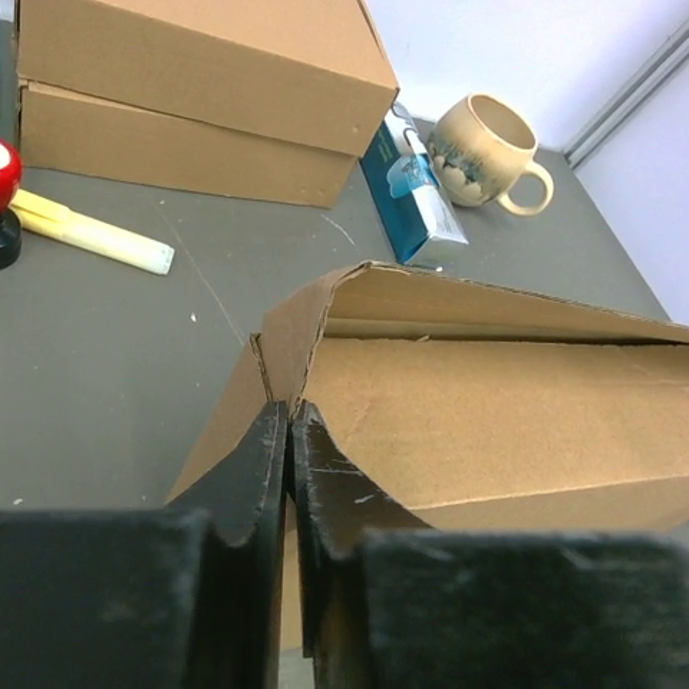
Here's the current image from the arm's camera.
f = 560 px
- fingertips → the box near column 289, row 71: 0.313 m
